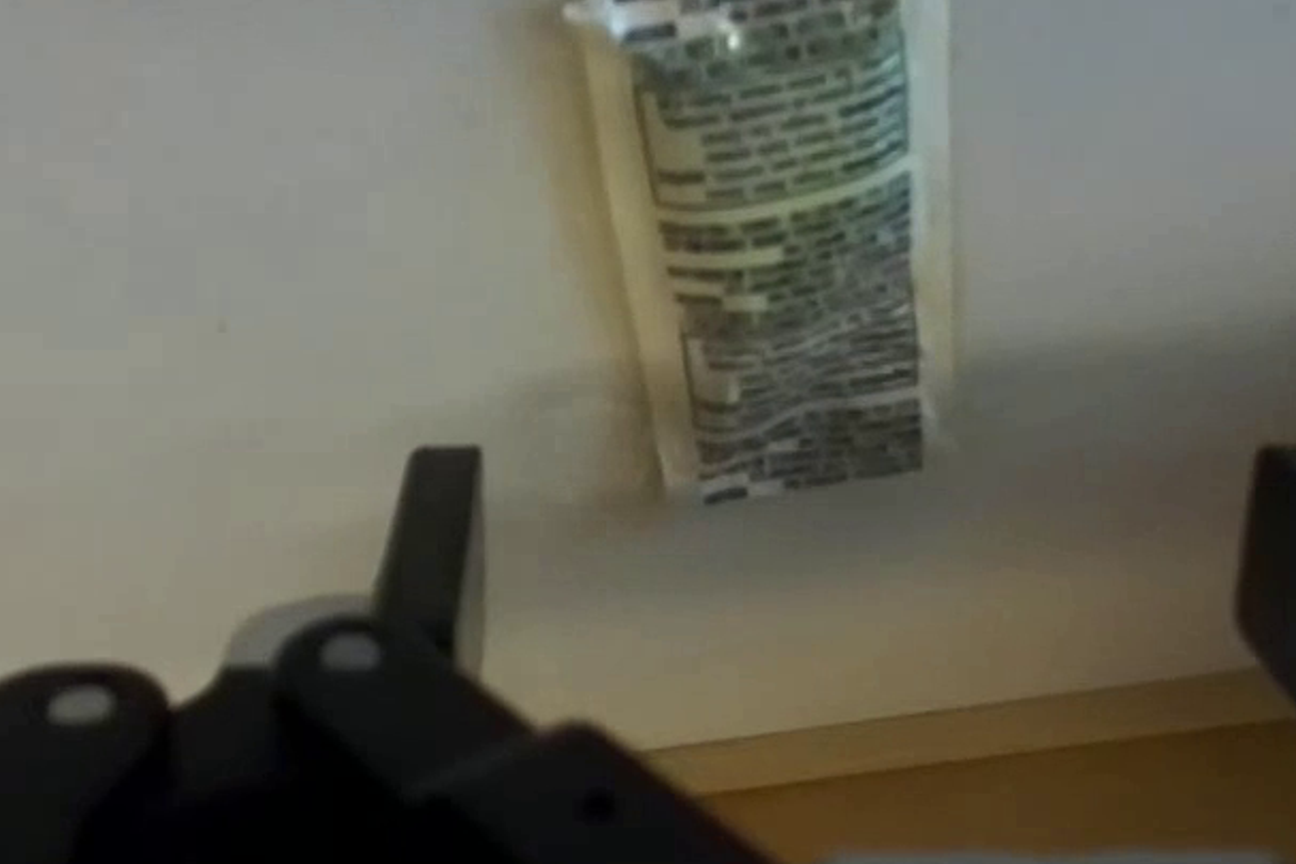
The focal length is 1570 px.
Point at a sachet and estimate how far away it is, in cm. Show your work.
Position in the image: (799, 216)
Endpoints: (620, 255), (946, 187)
Apparent size = sqrt((946 - 620)^2 + (255 - 187)^2) = 333 px
Physical size: about 3.6 cm
Depth = focal length * physical size / apparent size = 1570 * 3.6 / 333 = 17.0 cm
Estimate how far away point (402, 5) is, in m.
0.15
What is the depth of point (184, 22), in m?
0.15
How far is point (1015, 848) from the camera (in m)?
0.23
